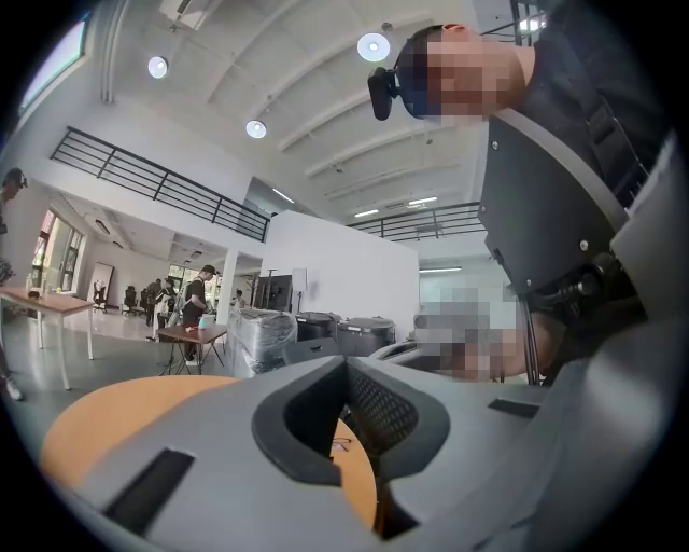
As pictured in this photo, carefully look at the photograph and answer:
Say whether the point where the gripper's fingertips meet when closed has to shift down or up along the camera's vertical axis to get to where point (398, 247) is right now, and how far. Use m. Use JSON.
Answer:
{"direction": "up", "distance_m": 0.456}

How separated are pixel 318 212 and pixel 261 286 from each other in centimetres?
405.5

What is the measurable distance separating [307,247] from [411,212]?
2918mm

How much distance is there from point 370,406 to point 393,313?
2497 mm

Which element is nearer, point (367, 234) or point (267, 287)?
point (367, 234)

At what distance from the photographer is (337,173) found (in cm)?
549.4

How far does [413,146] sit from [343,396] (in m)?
5.844

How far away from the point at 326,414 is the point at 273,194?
21.994ft

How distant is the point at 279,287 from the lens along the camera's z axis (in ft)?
10.800

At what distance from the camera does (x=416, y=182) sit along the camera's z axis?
513.7 cm

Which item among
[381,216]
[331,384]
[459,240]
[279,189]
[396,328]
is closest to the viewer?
[331,384]

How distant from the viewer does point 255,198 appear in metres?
5.117

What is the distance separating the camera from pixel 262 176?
4646 mm

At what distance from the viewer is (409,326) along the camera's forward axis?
7.378ft

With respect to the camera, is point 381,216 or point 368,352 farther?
point 381,216

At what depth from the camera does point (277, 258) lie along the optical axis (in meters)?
4.029

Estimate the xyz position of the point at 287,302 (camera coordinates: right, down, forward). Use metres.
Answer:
(-1.123, 0.610, 3.069)

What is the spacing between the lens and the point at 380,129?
3733mm

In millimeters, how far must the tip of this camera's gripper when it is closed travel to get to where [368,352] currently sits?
1711

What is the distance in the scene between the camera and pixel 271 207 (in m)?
5.569

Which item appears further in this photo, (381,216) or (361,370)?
(381,216)

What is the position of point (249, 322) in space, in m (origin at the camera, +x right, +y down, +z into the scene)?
(-0.898, 0.483, 1.357)

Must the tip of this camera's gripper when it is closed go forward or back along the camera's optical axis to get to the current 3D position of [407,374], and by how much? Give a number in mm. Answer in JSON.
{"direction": "back", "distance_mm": 36}

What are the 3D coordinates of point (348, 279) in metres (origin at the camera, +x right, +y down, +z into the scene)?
(0.060, 0.147, 2.877)

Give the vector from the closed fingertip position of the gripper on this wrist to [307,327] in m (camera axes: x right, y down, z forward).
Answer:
(-0.499, 0.677, 1.921)

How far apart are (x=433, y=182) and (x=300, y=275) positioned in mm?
5476

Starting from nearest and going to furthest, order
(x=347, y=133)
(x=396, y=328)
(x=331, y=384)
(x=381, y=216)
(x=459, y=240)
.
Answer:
(x=331, y=384) → (x=396, y=328) → (x=459, y=240) → (x=347, y=133) → (x=381, y=216)
